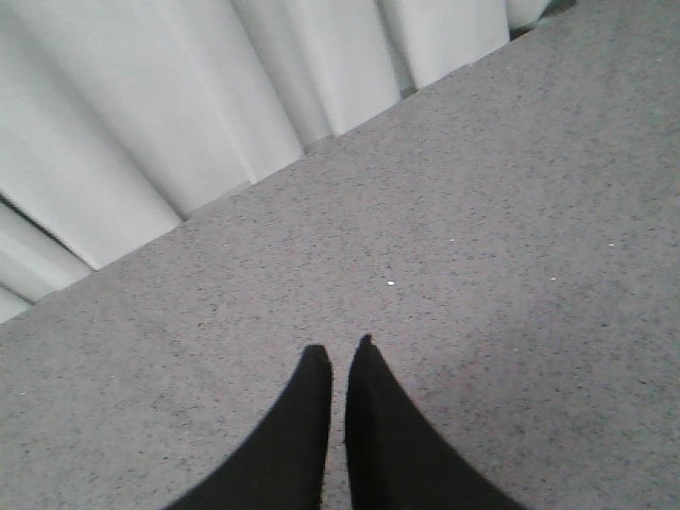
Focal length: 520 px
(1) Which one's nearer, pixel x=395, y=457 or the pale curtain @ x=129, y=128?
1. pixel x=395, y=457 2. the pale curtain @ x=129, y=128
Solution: 1
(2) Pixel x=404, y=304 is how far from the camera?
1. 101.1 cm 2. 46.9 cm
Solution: 2
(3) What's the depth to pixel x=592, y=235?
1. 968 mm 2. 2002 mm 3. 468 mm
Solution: 3
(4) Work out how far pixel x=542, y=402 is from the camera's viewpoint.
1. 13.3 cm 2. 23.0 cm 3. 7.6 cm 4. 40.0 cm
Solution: 4
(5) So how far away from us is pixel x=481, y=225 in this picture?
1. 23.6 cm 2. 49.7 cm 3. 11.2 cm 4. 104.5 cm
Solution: 2
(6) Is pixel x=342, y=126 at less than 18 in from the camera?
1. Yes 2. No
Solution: 2
